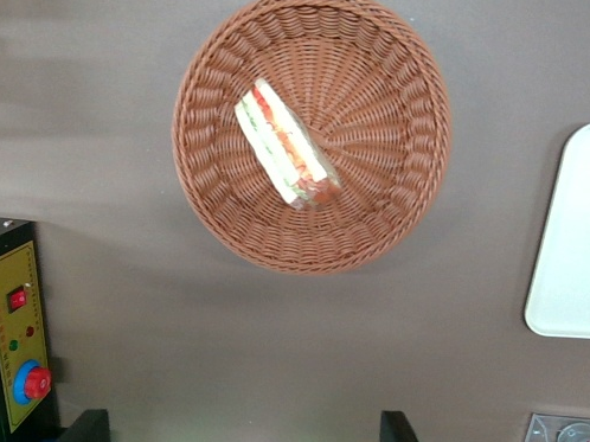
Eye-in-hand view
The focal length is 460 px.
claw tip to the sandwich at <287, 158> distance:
32cm
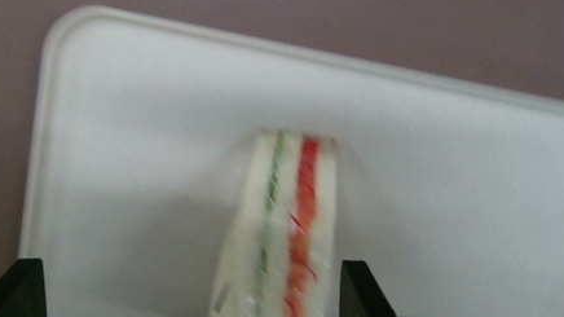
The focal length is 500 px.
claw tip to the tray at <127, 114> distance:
17cm
